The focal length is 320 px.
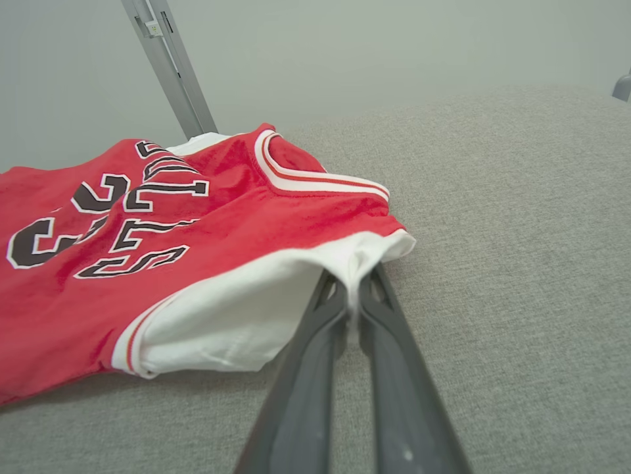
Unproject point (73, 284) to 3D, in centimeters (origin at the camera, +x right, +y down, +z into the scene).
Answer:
(-15.9, 3.1, 22.2)

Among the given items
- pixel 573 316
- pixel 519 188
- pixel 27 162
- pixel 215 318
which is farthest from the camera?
pixel 27 162

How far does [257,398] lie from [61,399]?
109 mm

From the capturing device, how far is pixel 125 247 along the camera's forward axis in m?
0.24

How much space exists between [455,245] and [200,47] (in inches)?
25.31

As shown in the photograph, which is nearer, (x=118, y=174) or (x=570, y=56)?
(x=118, y=174)

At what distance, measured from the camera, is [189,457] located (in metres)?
0.15

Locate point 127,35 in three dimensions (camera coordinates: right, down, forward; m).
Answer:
(-0.348, -0.373, 0.613)

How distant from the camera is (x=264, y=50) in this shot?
2.073ft

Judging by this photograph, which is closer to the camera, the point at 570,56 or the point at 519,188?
the point at 519,188

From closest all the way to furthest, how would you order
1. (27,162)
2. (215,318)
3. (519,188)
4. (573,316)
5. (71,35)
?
1. (215,318)
2. (573,316)
3. (519,188)
4. (71,35)
5. (27,162)

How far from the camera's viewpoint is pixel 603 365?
13.5 cm

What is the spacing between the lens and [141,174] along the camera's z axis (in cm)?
28.4

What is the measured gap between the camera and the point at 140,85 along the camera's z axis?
669mm

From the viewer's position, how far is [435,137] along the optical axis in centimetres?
30.8

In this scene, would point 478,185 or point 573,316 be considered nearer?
point 573,316

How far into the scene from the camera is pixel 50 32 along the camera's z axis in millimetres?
604

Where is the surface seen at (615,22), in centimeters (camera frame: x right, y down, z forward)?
(62.8, -45.3, 60.3)

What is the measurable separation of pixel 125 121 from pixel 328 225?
69.0 centimetres

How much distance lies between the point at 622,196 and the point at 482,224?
4.17 inches

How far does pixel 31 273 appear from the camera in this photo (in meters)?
0.23

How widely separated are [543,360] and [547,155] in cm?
19.1

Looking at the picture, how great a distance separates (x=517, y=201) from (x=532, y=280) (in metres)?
0.07
